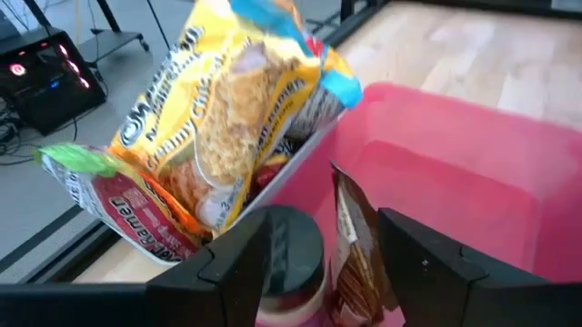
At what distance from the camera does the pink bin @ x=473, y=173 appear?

11.4 inches

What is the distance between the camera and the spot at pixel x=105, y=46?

96.1 inches

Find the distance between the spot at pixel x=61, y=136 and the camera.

72.7 inches

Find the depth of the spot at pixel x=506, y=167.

10.7 inches

